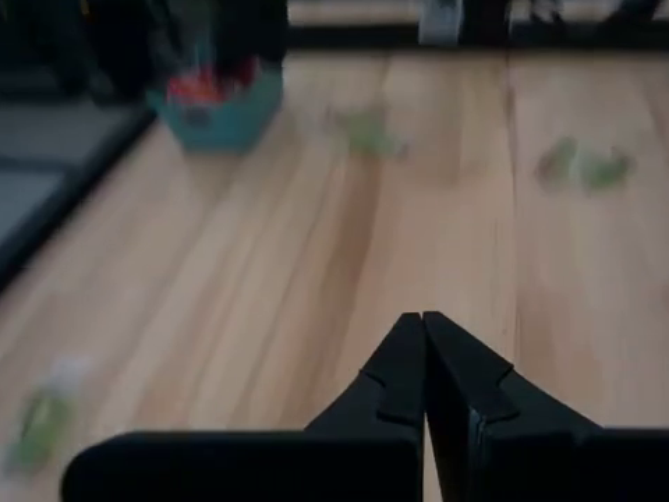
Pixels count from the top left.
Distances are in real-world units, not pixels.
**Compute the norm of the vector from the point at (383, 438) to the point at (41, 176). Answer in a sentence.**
The estimated distance from the point at (41, 176) to the point at (383, 438) is 238.7 centimeters.

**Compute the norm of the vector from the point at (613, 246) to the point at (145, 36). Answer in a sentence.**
The estimated distance from the point at (145, 36) to the point at (613, 246) is 234.3 centimeters.

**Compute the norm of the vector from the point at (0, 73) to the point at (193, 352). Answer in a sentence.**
The estimated distance from the point at (193, 352) to the point at (0, 73) is 289.0 centimeters.

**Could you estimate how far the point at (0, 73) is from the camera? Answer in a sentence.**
By my estimate, the point at (0, 73) is 248.3 centimeters from the camera.

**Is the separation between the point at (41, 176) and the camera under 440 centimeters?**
Yes

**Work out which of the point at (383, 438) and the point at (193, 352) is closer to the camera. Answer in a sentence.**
The nearer to the camera, of the point at (383, 438) and the point at (193, 352), is the point at (383, 438).

